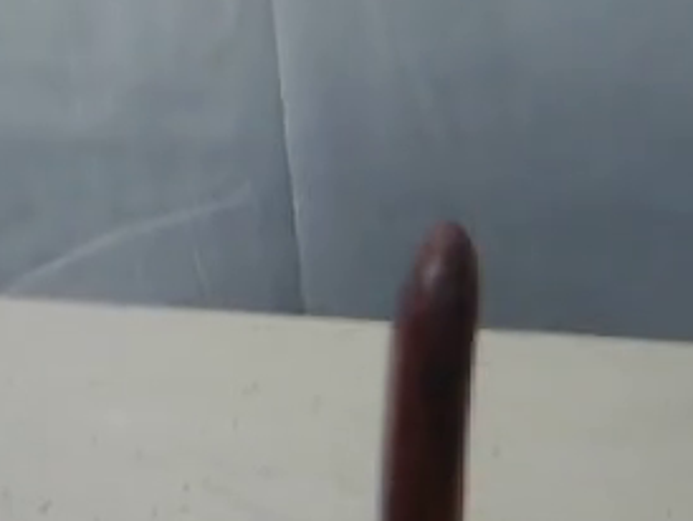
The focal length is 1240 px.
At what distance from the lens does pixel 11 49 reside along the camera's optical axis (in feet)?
1.922

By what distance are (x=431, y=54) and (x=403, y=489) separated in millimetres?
457

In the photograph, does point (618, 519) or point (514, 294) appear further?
point (514, 294)

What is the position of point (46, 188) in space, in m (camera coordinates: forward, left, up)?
(0.626, 0.147, 0.035)

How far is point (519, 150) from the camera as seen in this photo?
0.553m

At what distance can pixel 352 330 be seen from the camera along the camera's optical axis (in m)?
0.474

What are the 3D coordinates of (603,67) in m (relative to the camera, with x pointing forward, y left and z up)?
(0.523, -0.108, 0.081)

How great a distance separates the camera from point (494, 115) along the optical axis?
0.546 metres

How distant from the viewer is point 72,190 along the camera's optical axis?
0.623 m

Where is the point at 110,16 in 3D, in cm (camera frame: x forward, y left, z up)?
(56.4, 10.4, 10.8)

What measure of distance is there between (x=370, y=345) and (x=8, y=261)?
0.267 m

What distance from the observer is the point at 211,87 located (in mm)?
571

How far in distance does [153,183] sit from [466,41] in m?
0.174

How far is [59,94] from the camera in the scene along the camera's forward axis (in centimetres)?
59.3

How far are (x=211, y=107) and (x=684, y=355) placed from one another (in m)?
0.247

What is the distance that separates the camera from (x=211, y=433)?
423 millimetres

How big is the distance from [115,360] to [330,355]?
79 mm

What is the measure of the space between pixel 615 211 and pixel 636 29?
0.087m

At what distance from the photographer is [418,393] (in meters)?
0.091
